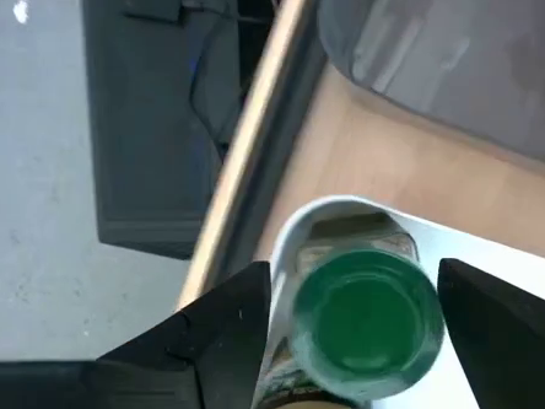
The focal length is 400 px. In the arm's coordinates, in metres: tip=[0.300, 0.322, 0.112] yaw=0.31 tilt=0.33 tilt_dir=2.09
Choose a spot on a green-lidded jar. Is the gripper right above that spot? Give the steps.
Green-lidded jar: pixel (367, 316)
Going straight down, the gripper lands at: (351, 272)
Offset right in the image ≈ 0.004 m
Offset up in the image ≈ -0.011 m
Image right, in the arm's axes = (cos(yaw), sin(yaw)) = (cos(0.31), sin(0.31)) = (0.952, 0.305)
Image up, in the arm's axes = (-sin(yaw), cos(yaw)) = (-0.305, 0.952)
Move = offset right × image right + offset up × image up = 0.004 × (0.952, 0.305) + (-0.011) × (-0.305, 0.952) = (0.007, -0.009) m
Target = tip + move = (0.300, 0.322) + (0.007, -0.009) = (0.307, 0.313) m
Length of the move = √(0.007² + (-0.009)²) = 0.011 m
Lined up (within 0.02 m)? 0.011 < 0.02, so yes
